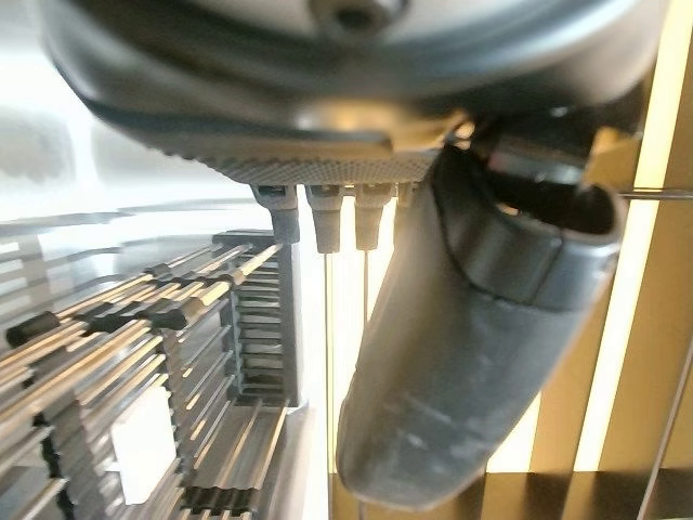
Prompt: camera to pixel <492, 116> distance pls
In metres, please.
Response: That's 0.051 m.

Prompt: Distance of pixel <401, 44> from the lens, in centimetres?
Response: Estimated at 4.3 cm.

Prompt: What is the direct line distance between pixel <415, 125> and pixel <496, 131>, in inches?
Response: About 0.5 in, straight-line.

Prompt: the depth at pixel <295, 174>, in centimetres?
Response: About 8.1 cm.

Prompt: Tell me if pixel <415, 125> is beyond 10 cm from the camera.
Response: Nope

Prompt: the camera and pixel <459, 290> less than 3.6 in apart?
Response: Yep

